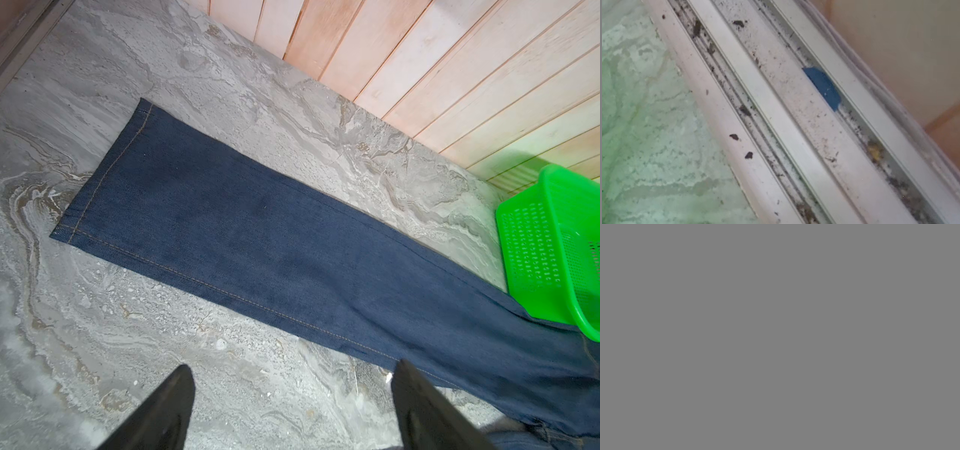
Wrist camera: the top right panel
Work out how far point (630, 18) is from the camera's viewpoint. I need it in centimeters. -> ~13.1 centimeters.
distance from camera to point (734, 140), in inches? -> ~5.0 inches.
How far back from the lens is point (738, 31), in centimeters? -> ~17.5 centimeters.
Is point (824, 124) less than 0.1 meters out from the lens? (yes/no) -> No.
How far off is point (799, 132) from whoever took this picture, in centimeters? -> ~12.7 centimeters.
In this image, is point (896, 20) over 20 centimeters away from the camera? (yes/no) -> No.
